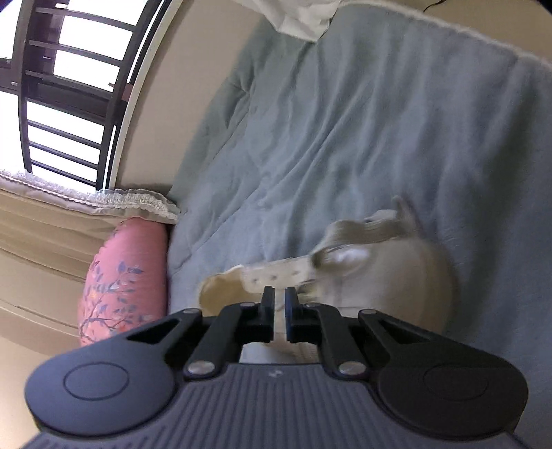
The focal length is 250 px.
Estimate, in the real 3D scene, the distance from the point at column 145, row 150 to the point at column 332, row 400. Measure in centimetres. Somewhere around 97.1 cm.
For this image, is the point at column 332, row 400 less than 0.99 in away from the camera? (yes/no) No
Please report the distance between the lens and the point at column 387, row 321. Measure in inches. 3.1 in from the camera.
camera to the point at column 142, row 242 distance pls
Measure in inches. Estimated at 34.4 in.
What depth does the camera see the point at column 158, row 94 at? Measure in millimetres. It's about 647 mm away.
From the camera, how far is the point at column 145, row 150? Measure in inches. 32.1 in from the camera.
